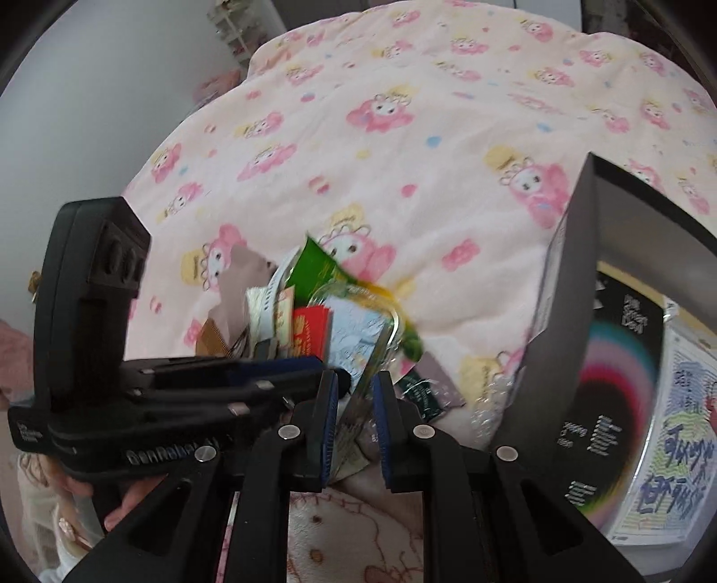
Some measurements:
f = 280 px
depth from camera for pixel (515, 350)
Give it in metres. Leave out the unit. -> 0.180
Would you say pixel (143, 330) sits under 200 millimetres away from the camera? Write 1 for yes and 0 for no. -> 0
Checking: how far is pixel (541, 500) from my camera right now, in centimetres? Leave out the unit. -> 4.6
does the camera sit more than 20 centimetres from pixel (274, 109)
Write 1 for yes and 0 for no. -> 1
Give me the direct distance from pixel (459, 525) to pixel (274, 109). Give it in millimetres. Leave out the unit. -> 586
